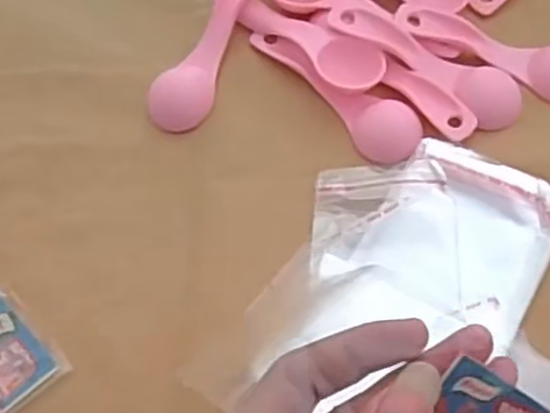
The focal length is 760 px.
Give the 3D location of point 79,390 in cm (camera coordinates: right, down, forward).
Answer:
(-8.5, 8.1, 35.9)

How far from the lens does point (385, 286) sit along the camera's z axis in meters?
0.350

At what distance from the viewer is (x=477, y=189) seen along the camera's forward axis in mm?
359

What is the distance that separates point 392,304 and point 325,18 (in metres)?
0.159

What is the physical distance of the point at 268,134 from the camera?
1.320 ft

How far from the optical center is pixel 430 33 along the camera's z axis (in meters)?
0.399

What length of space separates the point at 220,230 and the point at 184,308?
4.2 centimetres

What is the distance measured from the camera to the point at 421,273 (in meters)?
0.351

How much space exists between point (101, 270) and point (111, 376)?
53 millimetres

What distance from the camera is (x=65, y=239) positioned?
0.394m

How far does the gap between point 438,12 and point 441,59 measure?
2.8 centimetres

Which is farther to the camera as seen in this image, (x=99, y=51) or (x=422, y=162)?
(x=99, y=51)

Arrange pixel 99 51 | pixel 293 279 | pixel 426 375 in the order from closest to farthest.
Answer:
pixel 426 375 < pixel 293 279 < pixel 99 51

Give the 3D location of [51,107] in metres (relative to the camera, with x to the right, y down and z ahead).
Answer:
(-0.120, -0.055, 0.436)

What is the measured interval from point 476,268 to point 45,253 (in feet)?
0.685

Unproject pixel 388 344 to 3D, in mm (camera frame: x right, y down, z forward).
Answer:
(39, 47, 258)

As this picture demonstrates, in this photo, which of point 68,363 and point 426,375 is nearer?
point 426,375

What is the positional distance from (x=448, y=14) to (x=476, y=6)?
0.027 meters

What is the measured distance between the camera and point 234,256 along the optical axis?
0.375m

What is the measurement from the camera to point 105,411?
353mm

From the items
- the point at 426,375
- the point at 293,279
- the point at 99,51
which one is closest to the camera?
the point at 426,375

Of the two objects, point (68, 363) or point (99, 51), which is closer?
point (68, 363)

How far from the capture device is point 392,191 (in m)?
0.368
